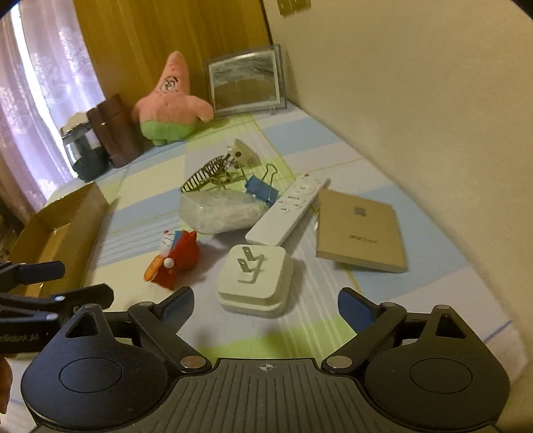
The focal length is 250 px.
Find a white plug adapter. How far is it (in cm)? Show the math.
Pixel: (256, 275)
Edges: (219, 274), (290, 284)
Size in the image = √((290 - 219)² + (284 - 274)²) = 72 px
True size ≈ 6.3 cm
Depth = focal length × true size / size in the image = 250 × 6.3 / 72 = 21.9 cm
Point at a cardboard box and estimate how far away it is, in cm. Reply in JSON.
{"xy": [50, 239], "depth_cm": 40.8}
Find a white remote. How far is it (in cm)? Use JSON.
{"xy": [280, 220], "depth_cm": 26.6}
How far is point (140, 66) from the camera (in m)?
0.510
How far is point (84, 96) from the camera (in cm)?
107.5
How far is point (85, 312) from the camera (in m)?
0.069
